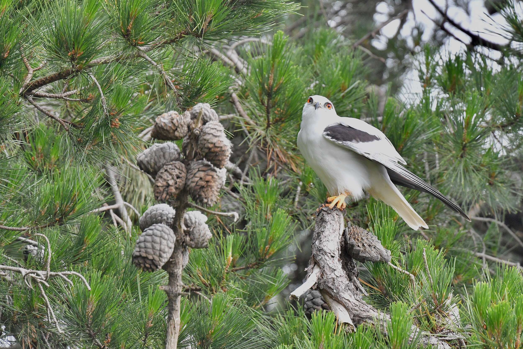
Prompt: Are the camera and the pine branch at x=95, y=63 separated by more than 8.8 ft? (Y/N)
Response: N.

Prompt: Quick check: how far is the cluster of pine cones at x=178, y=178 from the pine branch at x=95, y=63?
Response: About 1.3 ft, straight-line.

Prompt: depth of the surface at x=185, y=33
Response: Its depth is about 5.2 ft.

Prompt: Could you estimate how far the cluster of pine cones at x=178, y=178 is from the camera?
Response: 4.0 ft or so.

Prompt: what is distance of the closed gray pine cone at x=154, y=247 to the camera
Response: Looks like 4.0 ft.

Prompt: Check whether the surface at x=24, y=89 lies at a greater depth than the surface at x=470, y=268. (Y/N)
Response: N.

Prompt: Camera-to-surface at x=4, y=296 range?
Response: 5.3 ft from the camera.

